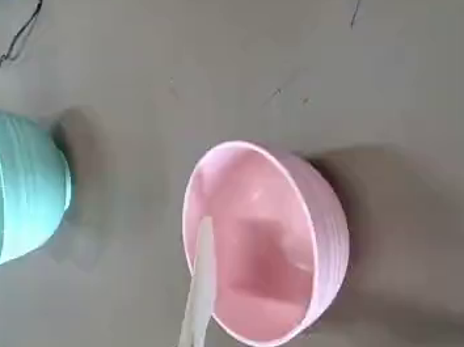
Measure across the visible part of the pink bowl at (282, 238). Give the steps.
Physical size ≈ 11.3 cm
Edges: (219, 144), (309, 325)
Apparent size = sqrt((309 - 219)^2 + (325 - 144)^2) = 202 px
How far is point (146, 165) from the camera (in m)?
0.490
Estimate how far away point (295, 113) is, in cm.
32.4
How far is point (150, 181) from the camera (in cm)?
48.7
